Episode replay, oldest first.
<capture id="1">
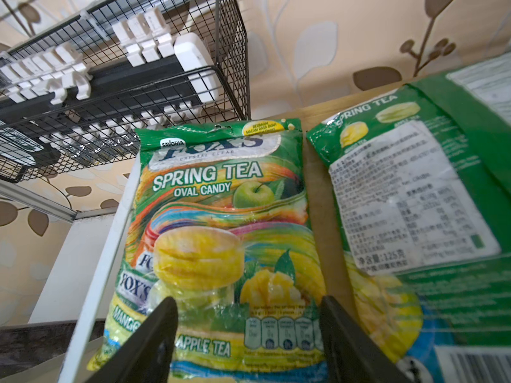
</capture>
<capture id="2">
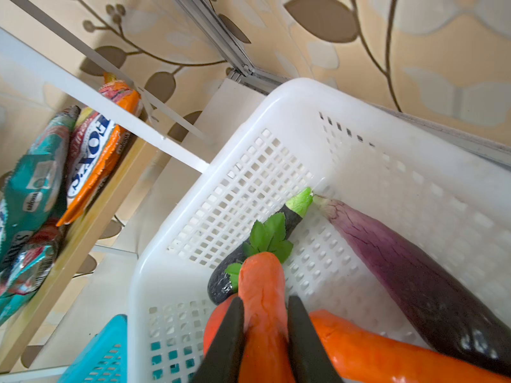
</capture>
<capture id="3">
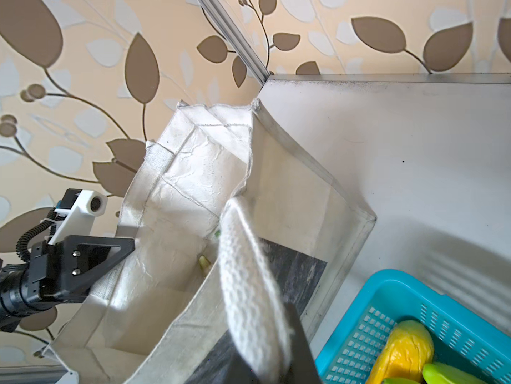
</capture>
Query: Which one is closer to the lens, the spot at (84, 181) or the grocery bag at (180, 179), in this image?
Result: the grocery bag at (180, 179)
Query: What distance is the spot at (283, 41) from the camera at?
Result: 0.625 m
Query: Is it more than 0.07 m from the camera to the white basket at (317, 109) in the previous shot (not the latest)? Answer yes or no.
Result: yes
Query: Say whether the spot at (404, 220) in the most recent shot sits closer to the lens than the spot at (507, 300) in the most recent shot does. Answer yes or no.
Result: no
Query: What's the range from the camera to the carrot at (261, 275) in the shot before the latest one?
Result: 0.101 m
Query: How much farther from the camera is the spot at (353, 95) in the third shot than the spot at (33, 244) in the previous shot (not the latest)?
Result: 0.316 m
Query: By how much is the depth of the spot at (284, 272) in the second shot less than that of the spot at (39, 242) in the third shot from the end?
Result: 0.473 m
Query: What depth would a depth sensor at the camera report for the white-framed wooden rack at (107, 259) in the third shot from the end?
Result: 0.141 m
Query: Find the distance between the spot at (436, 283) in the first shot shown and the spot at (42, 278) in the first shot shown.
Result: 1.024 m
